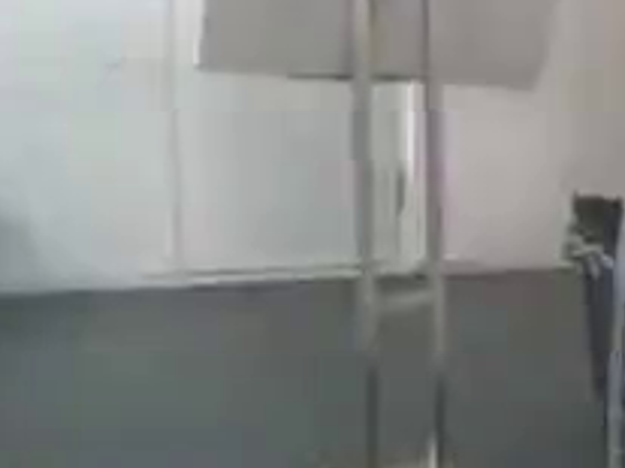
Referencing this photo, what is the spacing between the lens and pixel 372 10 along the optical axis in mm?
1417

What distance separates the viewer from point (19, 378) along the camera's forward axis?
238.8 centimetres

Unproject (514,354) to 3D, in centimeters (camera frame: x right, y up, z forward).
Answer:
(51.1, -30.4, 247.4)

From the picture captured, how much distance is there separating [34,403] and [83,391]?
10.3cm

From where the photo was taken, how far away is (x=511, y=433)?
191.0cm

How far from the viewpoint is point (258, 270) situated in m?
3.173

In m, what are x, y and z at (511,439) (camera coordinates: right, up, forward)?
(0.385, -0.396, 1.891)

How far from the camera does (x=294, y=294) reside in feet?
10.505

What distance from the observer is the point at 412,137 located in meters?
2.970

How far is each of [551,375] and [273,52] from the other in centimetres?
120.8

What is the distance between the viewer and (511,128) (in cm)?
308.9

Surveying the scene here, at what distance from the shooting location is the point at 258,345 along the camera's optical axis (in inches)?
102.87

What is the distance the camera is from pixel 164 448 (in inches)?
76.31

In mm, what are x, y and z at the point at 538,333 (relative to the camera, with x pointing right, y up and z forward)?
(619, -272, 2673)
